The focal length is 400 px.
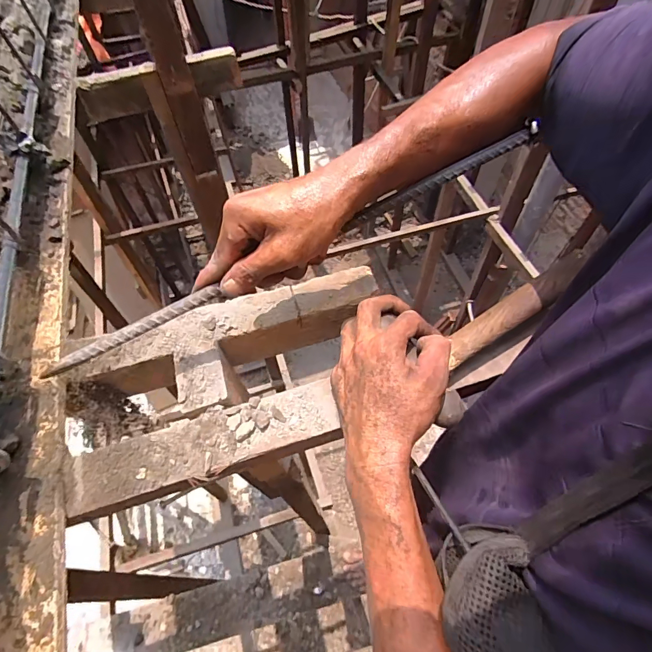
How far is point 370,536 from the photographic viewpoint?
11.83 inches

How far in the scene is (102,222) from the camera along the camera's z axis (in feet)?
6.45

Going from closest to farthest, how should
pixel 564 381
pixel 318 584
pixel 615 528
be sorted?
1. pixel 615 528
2. pixel 564 381
3. pixel 318 584

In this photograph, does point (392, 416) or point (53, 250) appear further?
point (53, 250)

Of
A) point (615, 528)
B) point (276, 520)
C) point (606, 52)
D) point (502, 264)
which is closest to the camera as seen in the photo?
point (615, 528)

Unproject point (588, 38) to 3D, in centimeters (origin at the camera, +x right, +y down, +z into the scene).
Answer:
(19.6, -21.4, 29.8)

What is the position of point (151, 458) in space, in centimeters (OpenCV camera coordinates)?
(-15.4, 11.7, 35.2)

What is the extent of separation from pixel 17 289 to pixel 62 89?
0.40m

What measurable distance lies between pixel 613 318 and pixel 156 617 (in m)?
1.47

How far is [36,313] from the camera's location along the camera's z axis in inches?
16.70

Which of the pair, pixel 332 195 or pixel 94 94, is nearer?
pixel 332 195

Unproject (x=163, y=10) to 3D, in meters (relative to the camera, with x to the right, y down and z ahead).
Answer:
(-0.246, -0.478, 0.607)

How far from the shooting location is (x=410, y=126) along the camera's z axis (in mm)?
314

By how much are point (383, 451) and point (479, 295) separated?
2.39 meters

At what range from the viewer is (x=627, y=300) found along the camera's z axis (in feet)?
0.70

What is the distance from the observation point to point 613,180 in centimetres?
27.6

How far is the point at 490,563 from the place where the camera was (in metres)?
0.25

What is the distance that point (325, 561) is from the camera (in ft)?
4.11

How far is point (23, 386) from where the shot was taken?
0.38 metres

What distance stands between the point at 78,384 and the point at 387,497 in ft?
1.03

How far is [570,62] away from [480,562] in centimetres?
36.1

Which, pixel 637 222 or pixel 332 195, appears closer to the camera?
pixel 637 222

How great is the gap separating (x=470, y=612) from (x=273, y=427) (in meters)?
0.20
